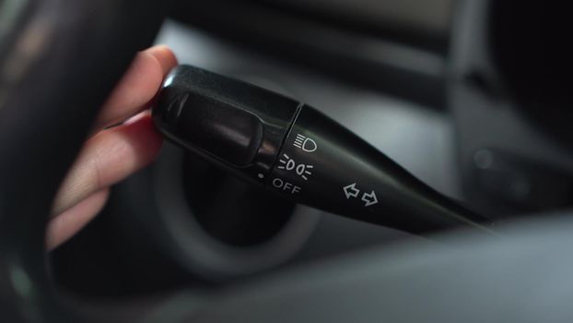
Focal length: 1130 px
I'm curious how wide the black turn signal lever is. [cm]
2.6 centimeters.
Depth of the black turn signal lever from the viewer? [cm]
32.8 centimeters.
